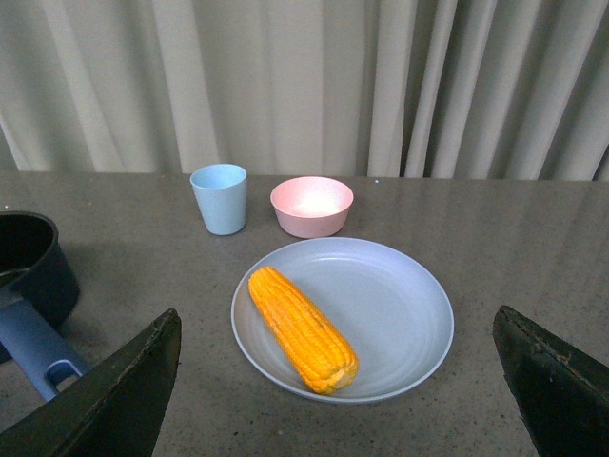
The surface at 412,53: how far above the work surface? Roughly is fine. 0.21 m.
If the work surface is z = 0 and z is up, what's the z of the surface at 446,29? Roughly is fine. 0.25 m.
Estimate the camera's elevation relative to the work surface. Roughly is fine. 0.31 m.
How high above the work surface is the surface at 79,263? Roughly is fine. 0.00 m.
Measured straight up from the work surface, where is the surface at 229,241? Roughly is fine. 0.00 m.
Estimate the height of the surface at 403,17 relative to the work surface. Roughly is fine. 0.26 m.
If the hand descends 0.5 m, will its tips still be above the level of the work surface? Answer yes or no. No.
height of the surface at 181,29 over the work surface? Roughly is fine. 0.25 m.
